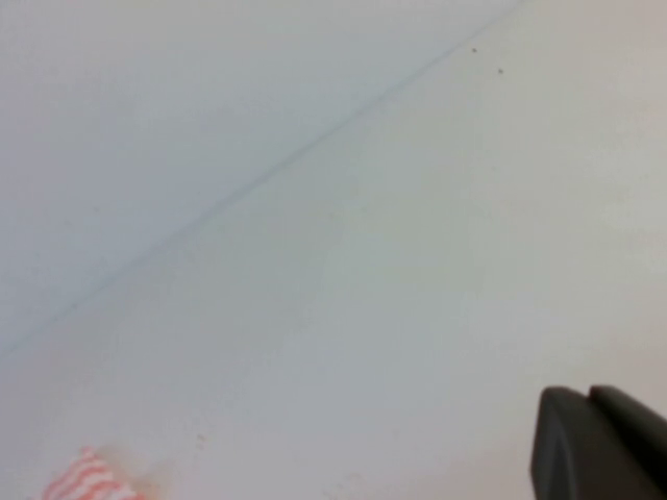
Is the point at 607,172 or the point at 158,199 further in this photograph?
the point at 158,199

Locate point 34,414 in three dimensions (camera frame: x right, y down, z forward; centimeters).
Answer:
(-23.5, 12.7, 51.4)

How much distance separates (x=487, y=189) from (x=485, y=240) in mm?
50

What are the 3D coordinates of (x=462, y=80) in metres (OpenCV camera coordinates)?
(0.117, -0.151, 0.539)

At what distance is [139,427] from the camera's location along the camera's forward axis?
0.430 meters

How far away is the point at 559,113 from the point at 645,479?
40.2cm

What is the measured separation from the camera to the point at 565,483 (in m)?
0.090

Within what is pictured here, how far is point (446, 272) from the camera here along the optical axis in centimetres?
38.2

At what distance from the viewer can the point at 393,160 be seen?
50.4 centimetres

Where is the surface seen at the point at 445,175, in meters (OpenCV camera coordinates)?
(0.087, -0.059, 0.454)

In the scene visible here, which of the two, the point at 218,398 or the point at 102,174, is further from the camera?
the point at 102,174

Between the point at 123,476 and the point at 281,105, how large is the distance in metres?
0.342

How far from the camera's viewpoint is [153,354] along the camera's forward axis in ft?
1.584

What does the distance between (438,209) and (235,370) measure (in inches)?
6.89

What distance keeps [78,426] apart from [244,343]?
148mm

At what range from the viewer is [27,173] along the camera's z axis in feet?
1.831

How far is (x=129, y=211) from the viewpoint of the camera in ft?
1.964

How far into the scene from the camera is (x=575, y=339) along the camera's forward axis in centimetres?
30.7

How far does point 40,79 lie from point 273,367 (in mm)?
319

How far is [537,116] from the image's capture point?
45.2cm

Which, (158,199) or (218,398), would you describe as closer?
(218,398)
